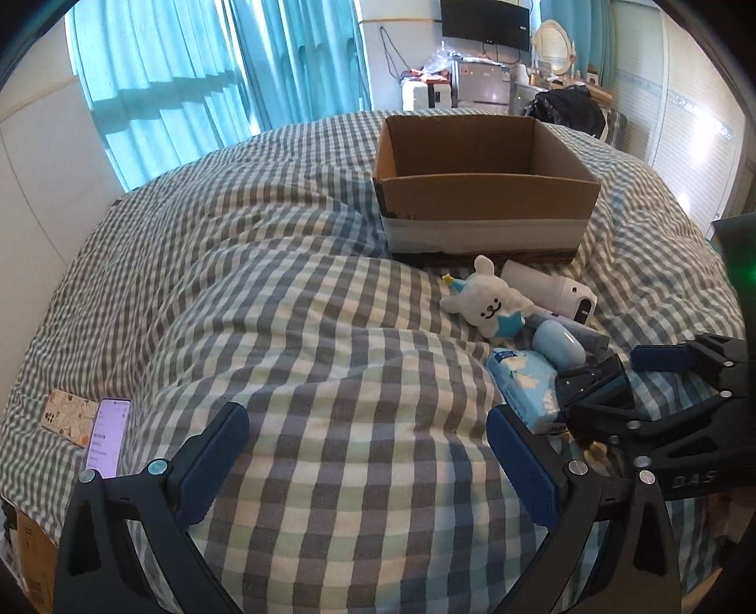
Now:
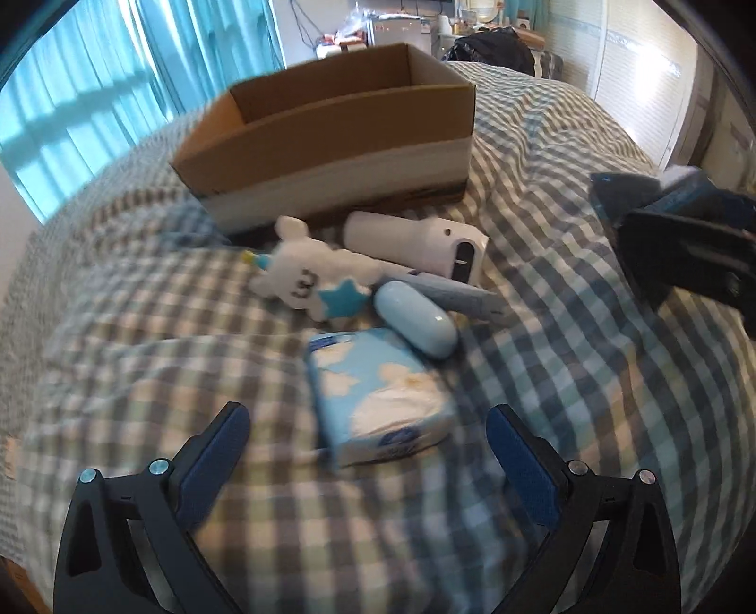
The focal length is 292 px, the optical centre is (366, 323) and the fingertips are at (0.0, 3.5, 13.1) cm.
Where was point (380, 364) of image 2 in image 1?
[548, 373]
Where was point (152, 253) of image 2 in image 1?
[333, 251]
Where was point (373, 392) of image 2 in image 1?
[549, 387]
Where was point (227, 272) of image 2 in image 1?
[418, 285]
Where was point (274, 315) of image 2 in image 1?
[457, 326]
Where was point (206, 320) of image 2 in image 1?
[417, 320]
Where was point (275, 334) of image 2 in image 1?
[465, 341]
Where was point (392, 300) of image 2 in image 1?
[552, 333]
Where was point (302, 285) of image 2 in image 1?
[490, 309]
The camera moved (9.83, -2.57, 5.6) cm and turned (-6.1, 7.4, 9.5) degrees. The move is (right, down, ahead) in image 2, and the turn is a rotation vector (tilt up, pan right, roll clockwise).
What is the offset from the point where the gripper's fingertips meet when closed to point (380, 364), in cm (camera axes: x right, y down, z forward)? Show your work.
Same point in image 1: (548, 373)
Lens distortion: too large to triangulate
Depth ≈ 13.6 cm
Right of the camera = (x - centre x) × depth / focal length = (380 - 366) × 13.6 / 292 = 0.7 cm
Down from the camera = (y - centre y) × depth / focal length = (364 - 323) × 13.6 / 292 = 1.9 cm
Offset = (right, down, depth) - fingertips = (0.7, 1.9, 13.6) - (0.0, 3.5, 13.1) = (0.7, -1.6, 0.5) cm
Between the fingers? maybe
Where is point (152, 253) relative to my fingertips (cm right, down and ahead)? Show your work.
Same point in image 1: (333, 251)
Lens distortion: too large to triangulate
Depth ≈ 18.5 cm
Right of the camera ≈ -17.3 cm
Down from the camera ≈ -5.7 cm
Offset = (right, down, depth) - fingertips = (-17.3, -5.7, 18.5) - (0.0, 3.5, 13.1) = (-17.3, -9.2, 5.4) cm
Between the fingers? no
